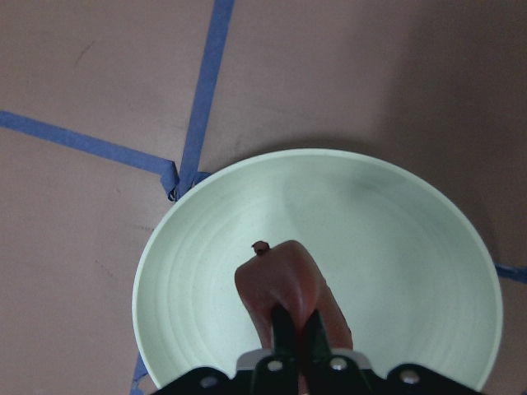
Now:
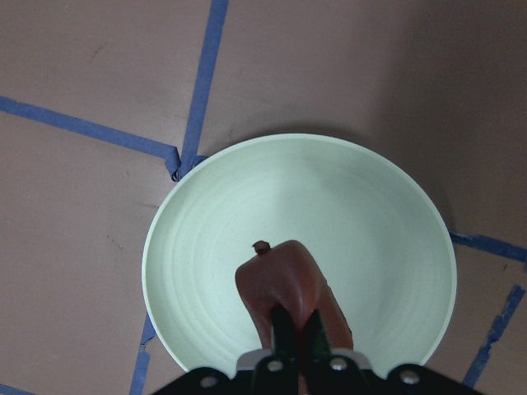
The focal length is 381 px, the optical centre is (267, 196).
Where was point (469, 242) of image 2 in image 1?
[514, 275]
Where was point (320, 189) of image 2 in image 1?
[340, 212]
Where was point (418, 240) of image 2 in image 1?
[455, 273]
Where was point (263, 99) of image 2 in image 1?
[274, 107]
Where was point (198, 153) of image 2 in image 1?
[199, 169]
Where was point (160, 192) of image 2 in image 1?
[155, 212]
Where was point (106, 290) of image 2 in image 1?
[94, 320]
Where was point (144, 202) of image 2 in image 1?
[137, 223]
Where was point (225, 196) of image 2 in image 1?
[229, 218]
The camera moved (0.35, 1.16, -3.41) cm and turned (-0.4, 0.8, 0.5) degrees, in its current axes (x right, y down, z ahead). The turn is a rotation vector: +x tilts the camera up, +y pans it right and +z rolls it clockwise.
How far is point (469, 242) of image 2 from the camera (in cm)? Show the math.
Same point in image 1: (514, 275)
Lens distortion: small
Without the rotation = (514, 275) rotated by (0.4, -0.8, -0.5) degrees = (507, 269)
Shift in x = 507 - 469 = 38 px
Pixels from centre = 507 - 267 = 240 px
Depth = (focal length × move right - pixels from centre × move ahead) / shift = (381 × 0.35 - 240 × (-3.41)) / 38 = (133.35 - (-818.4)) / 38 = 951.75 / 38 = 25.0 cm
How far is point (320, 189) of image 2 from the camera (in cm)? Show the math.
Same point in image 1: (340, 212)
Lens distortion: small
Without the rotation = (340, 212) rotated by (0.4, -0.8, -0.5) degrees = (335, 209)
Shift in y = 209 - 189 = 20 px
Pixels from centre = 209 - 196 = 13 px
Depth = (focal length × move down - pixels from centre × move ahead) / shift = (381 × 1.16 - 13 × (-3.41)) / 20 = (441.96 - (-44.33)) / 20 = 486.29 / 20 = 24.3 cm
